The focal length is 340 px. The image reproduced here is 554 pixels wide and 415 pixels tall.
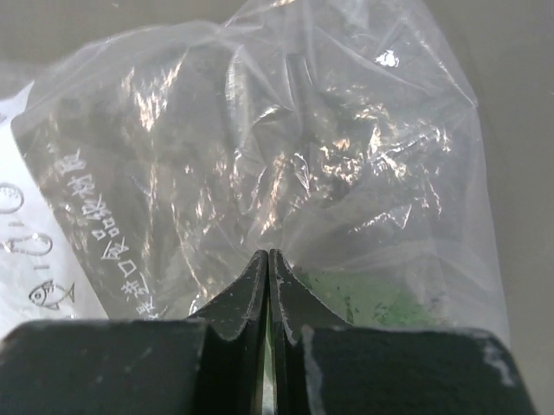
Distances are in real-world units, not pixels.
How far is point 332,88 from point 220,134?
0.211ft

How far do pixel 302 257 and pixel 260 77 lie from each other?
97 mm

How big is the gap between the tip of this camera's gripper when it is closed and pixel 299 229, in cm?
3.2

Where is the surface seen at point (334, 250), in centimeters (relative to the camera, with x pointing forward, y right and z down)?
(17.4, 3.0, 2.1)

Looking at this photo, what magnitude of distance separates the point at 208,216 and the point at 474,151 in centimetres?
13.7

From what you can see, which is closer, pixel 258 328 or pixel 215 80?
pixel 258 328

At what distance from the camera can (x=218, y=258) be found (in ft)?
0.609

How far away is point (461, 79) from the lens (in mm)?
152

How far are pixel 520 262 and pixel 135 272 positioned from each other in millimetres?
192

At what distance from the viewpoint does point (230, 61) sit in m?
0.182

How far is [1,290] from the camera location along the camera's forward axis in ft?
0.527

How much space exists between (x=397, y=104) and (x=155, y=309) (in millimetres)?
164

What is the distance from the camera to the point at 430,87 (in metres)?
0.157

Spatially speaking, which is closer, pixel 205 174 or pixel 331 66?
pixel 331 66

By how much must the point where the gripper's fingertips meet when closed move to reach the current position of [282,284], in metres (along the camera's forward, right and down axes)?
(-0.048, 0.005, 0.002)

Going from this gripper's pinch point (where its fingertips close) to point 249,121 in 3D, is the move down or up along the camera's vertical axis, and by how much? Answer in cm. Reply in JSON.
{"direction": "up", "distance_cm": 6.7}

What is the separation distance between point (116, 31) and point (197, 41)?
60 millimetres

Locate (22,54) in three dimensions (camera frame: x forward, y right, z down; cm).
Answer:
(23.1, -17.6, -10.7)

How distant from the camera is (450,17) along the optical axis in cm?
15.1

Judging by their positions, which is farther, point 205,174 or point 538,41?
point 205,174

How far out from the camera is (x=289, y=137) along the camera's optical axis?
0.577 feet

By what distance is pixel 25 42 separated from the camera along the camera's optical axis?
229mm

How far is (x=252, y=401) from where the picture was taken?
0.067m

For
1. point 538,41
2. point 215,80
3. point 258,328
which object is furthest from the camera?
point 215,80

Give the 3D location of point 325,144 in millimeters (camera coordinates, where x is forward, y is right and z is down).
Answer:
(172, 24, -33)

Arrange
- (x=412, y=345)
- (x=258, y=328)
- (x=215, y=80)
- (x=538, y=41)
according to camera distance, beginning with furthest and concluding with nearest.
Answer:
(x=215, y=80) > (x=538, y=41) > (x=258, y=328) > (x=412, y=345)

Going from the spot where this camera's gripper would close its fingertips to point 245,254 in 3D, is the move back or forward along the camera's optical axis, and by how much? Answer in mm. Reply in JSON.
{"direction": "forward", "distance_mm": 35}
